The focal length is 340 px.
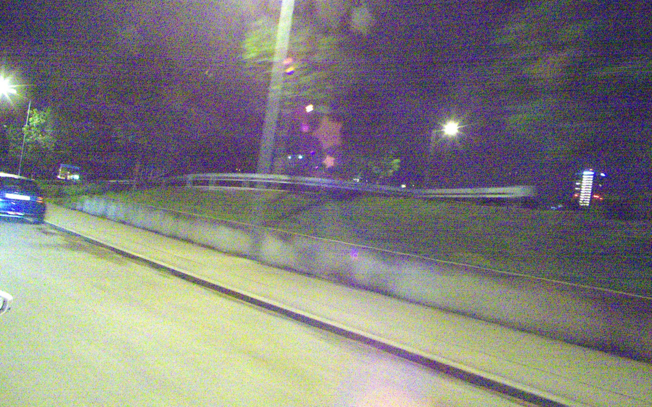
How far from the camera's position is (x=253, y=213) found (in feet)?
35.8

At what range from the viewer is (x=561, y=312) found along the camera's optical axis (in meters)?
5.49

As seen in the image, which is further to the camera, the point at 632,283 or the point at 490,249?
the point at 490,249

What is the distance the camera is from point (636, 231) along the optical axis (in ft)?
24.1

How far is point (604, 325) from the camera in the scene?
5.19m

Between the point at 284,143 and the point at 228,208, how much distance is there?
296cm

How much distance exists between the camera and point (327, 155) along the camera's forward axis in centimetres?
4197

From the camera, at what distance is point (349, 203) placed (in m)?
11.5

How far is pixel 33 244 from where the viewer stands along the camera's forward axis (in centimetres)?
820

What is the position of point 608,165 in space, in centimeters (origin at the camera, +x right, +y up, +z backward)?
(740, 121, -882)

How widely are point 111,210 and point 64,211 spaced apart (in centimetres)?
372

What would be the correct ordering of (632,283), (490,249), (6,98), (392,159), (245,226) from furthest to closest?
(6,98) → (392,159) → (245,226) → (490,249) → (632,283)

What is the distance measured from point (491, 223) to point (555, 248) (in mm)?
1876

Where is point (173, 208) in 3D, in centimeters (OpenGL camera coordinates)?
(-565, 15, -1228)

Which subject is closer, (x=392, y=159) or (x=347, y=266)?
(x=347, y=266)

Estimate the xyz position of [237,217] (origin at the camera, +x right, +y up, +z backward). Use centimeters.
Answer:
(-280, -15, -1046)

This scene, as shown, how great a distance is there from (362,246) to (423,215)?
275 cm

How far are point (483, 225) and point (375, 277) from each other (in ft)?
10.4

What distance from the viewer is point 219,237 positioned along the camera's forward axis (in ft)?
33.7

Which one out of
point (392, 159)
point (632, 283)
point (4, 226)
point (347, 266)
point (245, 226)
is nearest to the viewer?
point (632, 283)

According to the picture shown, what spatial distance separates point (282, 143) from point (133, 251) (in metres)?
5.70

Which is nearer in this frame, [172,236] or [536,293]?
[536,293]

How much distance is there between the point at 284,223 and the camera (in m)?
9.64
